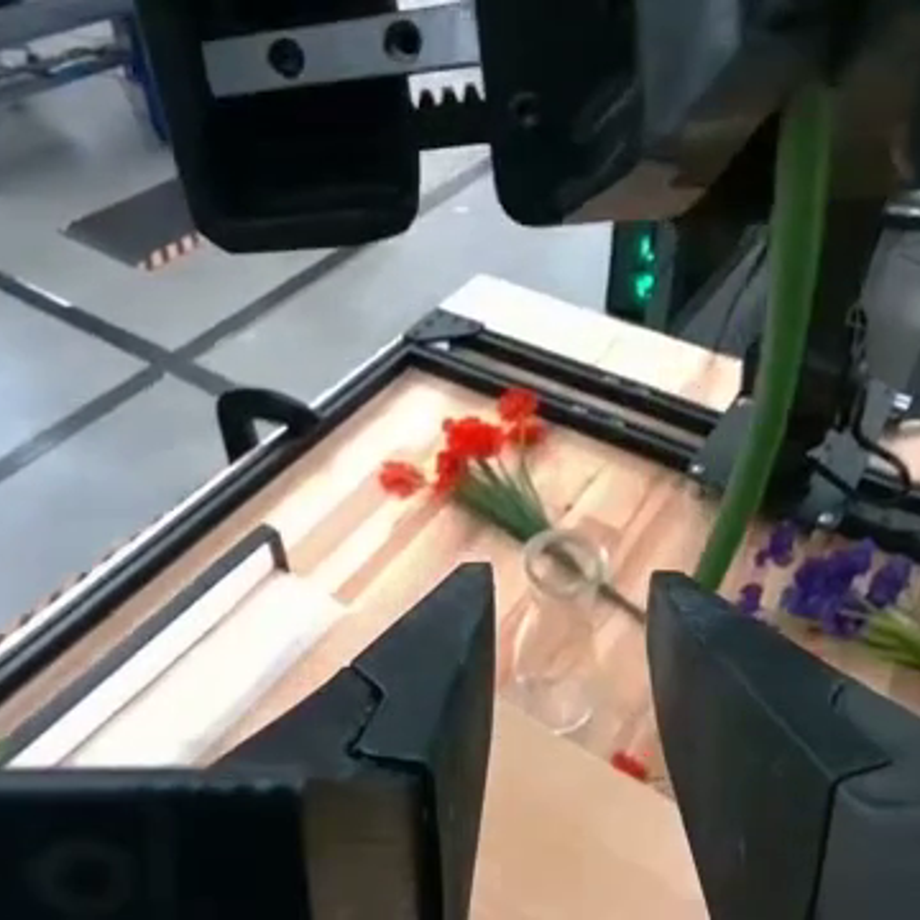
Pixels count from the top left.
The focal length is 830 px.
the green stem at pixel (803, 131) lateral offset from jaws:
0.02 metres right
